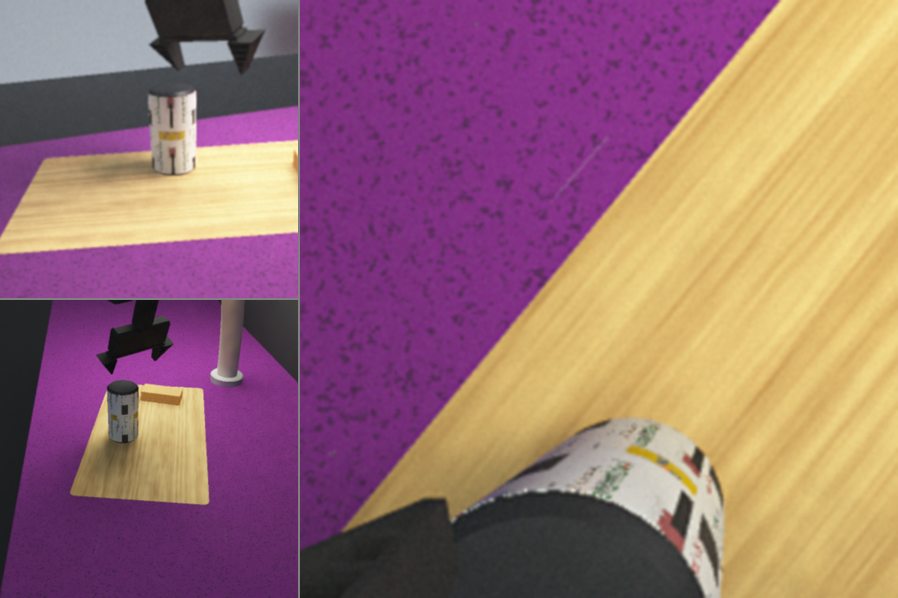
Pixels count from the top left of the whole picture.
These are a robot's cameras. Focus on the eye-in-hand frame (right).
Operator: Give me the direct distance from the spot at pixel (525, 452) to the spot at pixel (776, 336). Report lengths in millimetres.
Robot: 96 millimetres.
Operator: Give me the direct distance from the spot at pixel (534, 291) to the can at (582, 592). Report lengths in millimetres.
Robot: 143 millimetres.
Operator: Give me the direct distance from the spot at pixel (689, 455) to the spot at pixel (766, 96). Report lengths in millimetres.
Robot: 128 millimetres.
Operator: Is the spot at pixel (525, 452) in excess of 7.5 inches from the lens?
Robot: Yes.
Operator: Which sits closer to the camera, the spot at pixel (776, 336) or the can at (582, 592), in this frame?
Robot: The can at (582, 592).
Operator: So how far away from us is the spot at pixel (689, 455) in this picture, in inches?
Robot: 9.4 inches.
